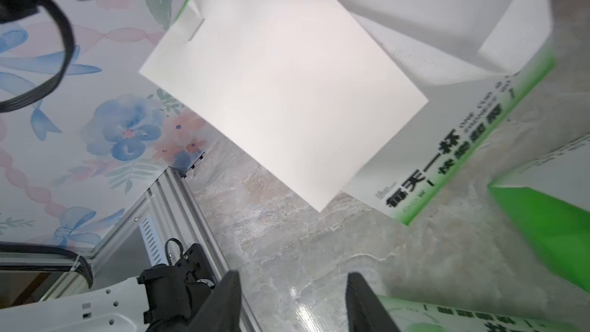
(1) Question for the scene: gripper goes 4 centimetres ahead in its facing direction — is the plain white rectangular paper receipt @ (282,69) still beyond it? Reply YES or NO.
Solution: YES
(2) Tell me how to nudge the arm so it's aiming right at the plain white rectangular paper receipt @ (282,69).
Solution: 1.1 centimetres left, then 5.7 centimetres up
